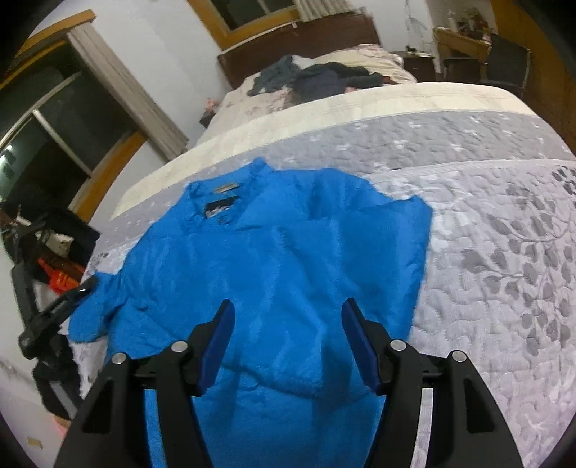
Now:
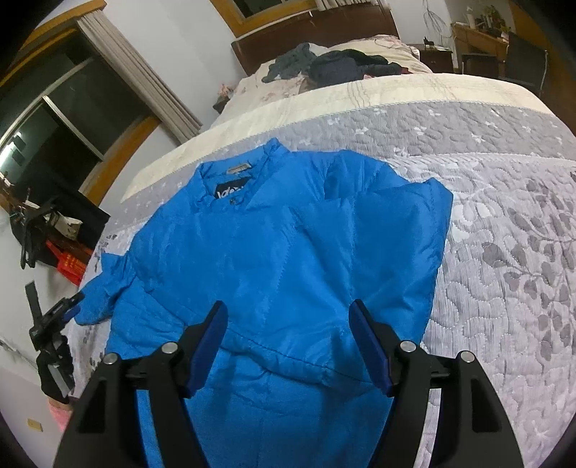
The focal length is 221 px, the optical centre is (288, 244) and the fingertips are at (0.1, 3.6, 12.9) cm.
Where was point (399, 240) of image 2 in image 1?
[381, 255]
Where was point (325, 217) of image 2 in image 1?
[313, 236]
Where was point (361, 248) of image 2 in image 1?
[347, 264]
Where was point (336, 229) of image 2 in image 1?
[322, 247]
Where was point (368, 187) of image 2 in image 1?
[350, 204]
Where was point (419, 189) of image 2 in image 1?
[401, 206]
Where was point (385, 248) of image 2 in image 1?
[369, 264]
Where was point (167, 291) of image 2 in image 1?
[162, 310]
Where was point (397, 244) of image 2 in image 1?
[379, 260]
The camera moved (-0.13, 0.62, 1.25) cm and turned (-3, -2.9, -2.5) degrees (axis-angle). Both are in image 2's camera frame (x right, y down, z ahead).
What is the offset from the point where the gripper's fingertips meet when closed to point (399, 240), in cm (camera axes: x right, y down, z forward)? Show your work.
Match in image 1: (381, 255)
Lens distortion: small
Without the rotation = (381, 255) rotated by (3, 2.9, 2.5) degrees = (394, 248)
Shift in y = 248 - 240 = 8 px, too small to triangulate
Depth by eye ≈ 13.6 cm
Right of the camera ≈ 7.6 cm
Down from the camera ≈ -0.3 cm
From the fingertips = (right, down, depth) - fingertips = (7.6, -0.3, 13.6) - (0.1, 3.6, 12.9) = (7.5, -3.9, 0.7) cm
Between the fingers? no
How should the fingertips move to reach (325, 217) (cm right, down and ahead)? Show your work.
Match in image 1: (313, 236)
Lens distortion: small
Without the rotation = (313, 236) rotated by (3, 2.9, 2.5) degrees = (325, 226)
Shift in y = 226 - 217 = 9 px, too small to triangulate
Depth by eye ≈ 19.1 cm
Right of the camera = (x - centre x) × depth / focal length = (325 - 288) × 19.1 / 221 = 3.2 cm
Down from the camera = (y - centre y) × depth / focal length = (217 - 244) × 19.1 / 221 = -2.3 cm
From the fingertips = (right, down, depth) - fingertips = (3.2, -2.3, 19.1) - (0.1, 3.6, 12.9) = (3.1, -5.9, 6.2) cm
Between the fingers? no
